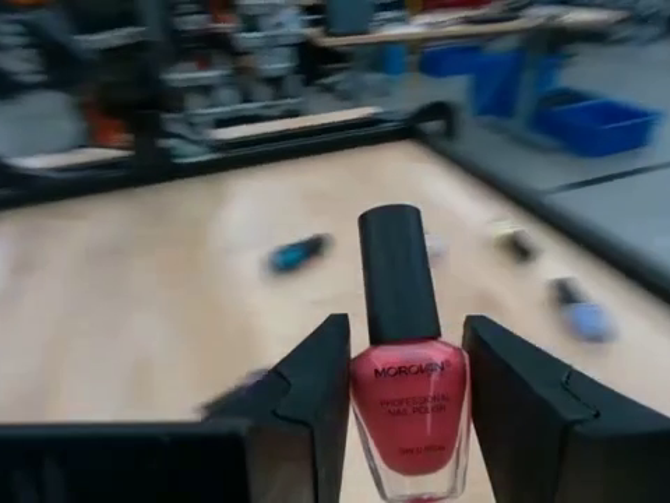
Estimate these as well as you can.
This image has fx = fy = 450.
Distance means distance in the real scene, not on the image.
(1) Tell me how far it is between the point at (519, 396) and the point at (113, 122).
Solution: approx. 0.577 m
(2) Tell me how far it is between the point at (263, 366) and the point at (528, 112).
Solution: approx. 3.142 m
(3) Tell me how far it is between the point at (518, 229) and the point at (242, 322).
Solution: approx. 0.265 m
